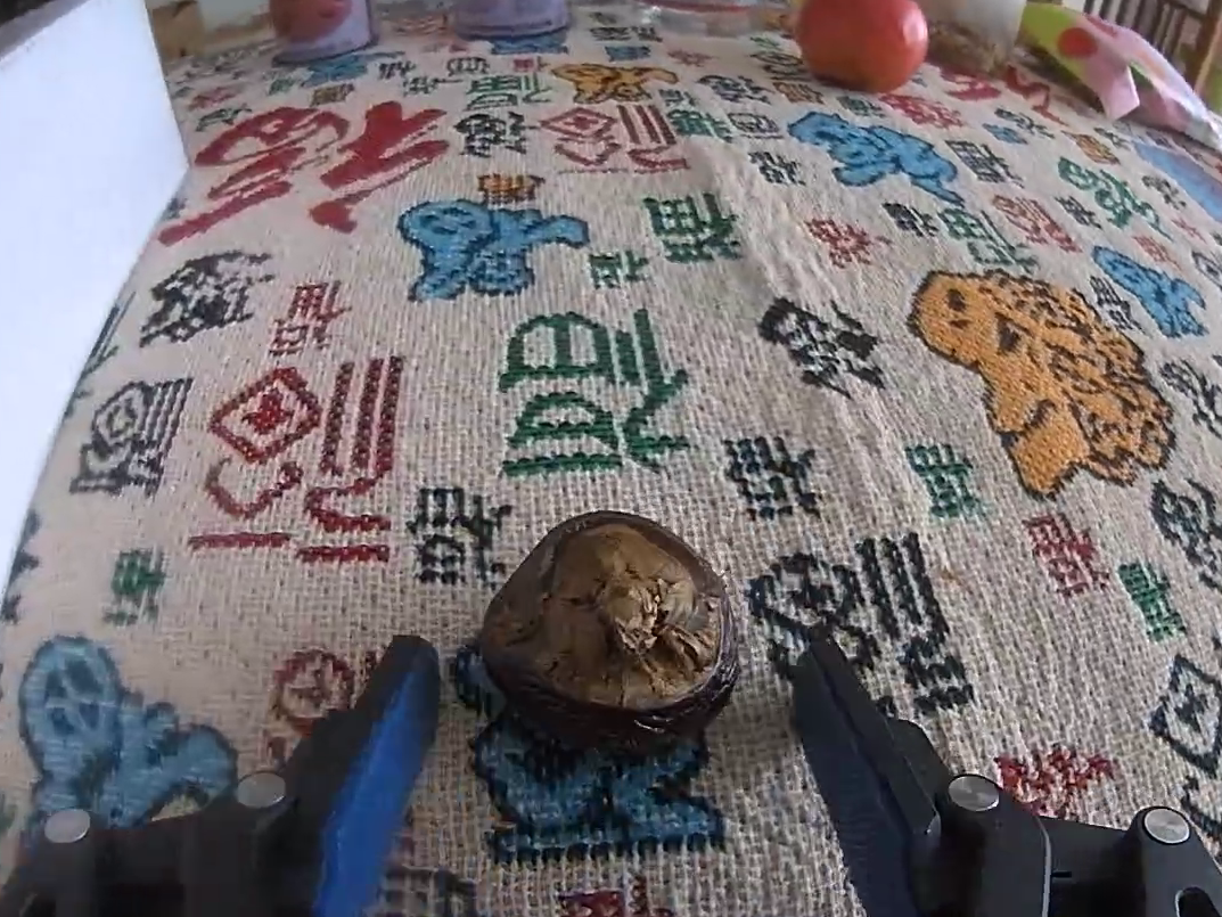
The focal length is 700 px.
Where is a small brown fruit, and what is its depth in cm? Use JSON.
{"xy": [608, 635], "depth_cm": 10.4}
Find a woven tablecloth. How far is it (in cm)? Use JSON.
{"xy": [849, 354], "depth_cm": 18.2}
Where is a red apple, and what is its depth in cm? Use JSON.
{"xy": [861, 27], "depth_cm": 27.5}
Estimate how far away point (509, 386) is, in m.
0.171
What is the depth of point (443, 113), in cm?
27.5
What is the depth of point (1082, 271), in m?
0.217
